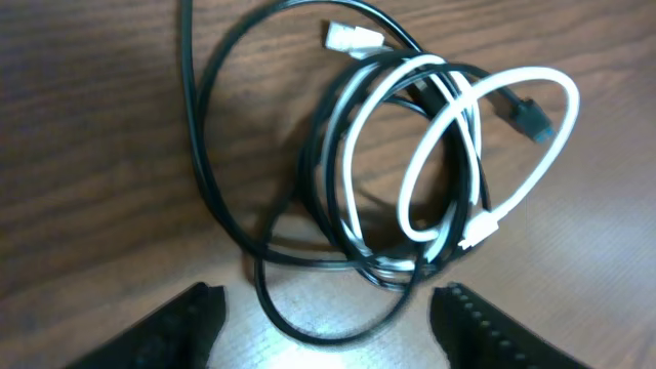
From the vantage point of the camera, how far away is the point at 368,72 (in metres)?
0.15

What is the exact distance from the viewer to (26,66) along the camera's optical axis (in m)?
0.12

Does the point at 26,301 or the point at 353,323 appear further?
the point at 353,323

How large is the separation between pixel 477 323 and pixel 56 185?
5.56 inches

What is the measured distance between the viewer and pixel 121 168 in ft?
0.41

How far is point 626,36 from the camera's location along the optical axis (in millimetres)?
268

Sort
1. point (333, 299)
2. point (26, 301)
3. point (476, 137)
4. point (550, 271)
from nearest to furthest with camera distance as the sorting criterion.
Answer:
point (26, 301) < point (333, 299) < point (476, 137) < point (550, 271)

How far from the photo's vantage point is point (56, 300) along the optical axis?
11.5 cm

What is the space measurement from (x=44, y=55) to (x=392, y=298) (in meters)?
0.18

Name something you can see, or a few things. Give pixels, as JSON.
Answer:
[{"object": "black cable", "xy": [192, 123]}, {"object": "white coil", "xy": [569, 107]}]

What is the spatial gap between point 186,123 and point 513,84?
7.73 inches

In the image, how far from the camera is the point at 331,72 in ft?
0.54

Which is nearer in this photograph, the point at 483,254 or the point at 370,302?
the point at 370,302

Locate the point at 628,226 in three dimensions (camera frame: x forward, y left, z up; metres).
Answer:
(0.250, -0.226, -0.031)

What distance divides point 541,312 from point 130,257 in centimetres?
23.0

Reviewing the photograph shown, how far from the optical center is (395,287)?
159 millimetres

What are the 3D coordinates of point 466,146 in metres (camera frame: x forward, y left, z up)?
(0.164, -0.067, 0.019)

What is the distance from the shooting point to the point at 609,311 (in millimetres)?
233
